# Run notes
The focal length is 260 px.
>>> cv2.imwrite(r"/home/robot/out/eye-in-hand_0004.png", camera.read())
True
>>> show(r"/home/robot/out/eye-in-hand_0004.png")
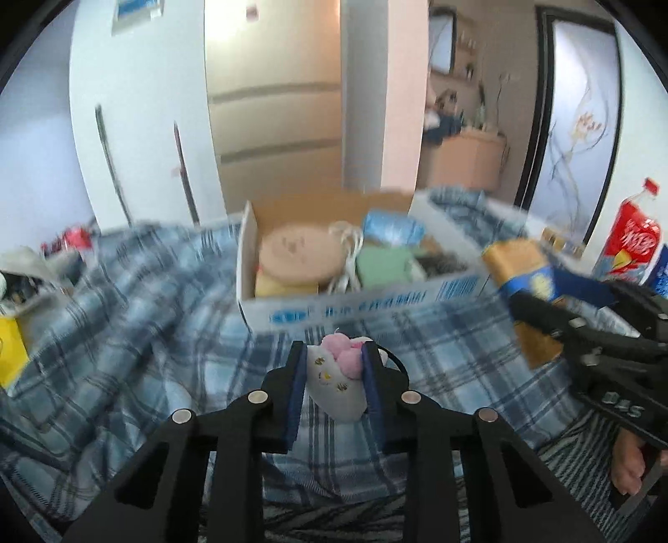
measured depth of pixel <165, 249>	30 cm
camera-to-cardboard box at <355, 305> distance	21 cm
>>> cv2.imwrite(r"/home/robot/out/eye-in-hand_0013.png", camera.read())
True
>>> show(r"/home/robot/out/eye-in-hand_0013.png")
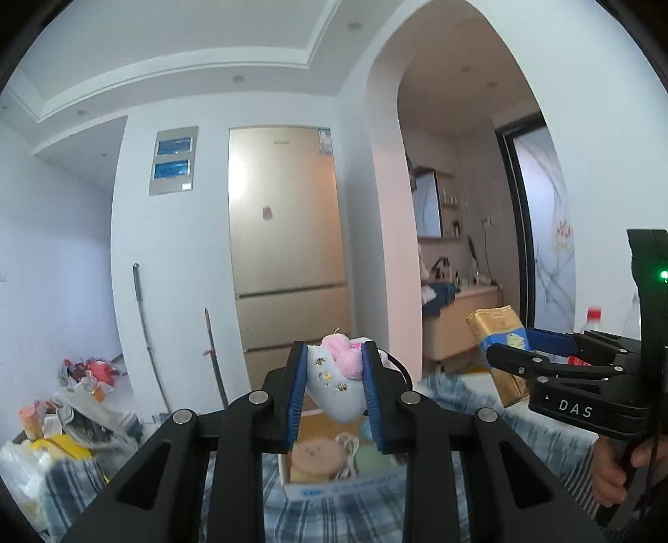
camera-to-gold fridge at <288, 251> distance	114 cm
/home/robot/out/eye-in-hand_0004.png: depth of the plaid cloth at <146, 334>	17 cm
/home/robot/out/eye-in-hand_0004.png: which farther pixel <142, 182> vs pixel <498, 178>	Pixel <498, 178>
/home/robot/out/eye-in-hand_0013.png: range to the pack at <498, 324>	19 cm
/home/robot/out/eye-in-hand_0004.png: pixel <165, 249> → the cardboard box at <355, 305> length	27 cm
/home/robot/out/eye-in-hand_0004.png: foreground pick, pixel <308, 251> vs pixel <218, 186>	Pixel <308, 251>
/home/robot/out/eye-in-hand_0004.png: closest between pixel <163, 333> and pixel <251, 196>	Pixel <163, 333>
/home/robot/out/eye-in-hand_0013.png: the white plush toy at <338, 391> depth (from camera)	11 cm
